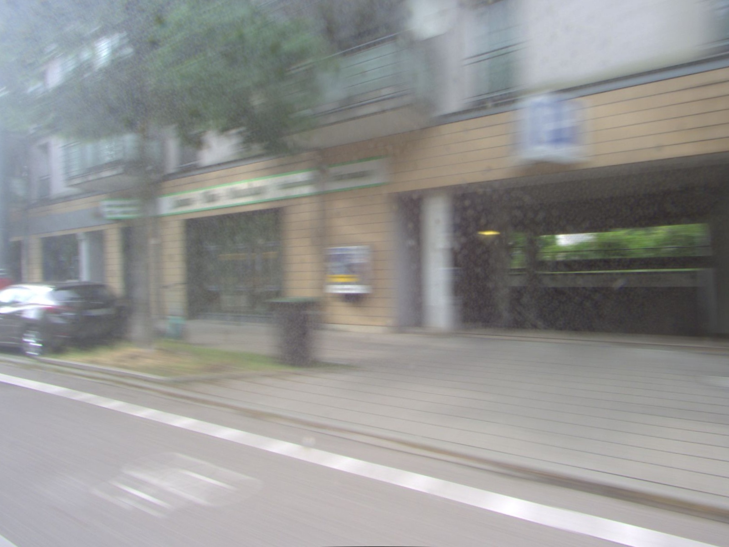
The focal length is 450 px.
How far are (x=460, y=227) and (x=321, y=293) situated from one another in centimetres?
512

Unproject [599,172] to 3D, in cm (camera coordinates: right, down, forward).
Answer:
(415, -171, 783)

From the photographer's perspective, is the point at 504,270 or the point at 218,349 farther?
the point at 504,270

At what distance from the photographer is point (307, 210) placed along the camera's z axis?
1103 centimetres

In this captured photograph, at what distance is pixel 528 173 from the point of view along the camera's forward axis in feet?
26.9

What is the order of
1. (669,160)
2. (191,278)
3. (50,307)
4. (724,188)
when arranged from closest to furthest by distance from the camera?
(669,160), (50,307), (724,188), (191,278)

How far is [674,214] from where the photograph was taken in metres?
14.1

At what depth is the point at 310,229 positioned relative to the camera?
11.0 meters

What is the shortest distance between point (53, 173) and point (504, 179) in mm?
18207

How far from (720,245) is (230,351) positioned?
1406cm

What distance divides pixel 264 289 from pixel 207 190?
3332 millimetres

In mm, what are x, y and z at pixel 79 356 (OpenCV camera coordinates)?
(-5128, 1431, 8139)

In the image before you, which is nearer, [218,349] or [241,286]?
[218,349]

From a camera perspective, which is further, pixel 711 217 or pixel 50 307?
pixel 711 217

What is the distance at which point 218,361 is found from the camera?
748cm

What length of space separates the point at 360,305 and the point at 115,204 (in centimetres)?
946

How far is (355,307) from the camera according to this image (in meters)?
10.3

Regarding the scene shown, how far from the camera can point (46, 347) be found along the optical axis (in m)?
8.70

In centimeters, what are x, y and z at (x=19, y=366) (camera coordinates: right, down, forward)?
(-606, 158, 798)

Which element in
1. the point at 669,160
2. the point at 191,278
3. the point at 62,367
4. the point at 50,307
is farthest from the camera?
the point at 191,278

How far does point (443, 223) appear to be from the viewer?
9.37 meters

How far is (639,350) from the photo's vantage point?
7.32 meters

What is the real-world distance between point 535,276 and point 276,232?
9.59 metres
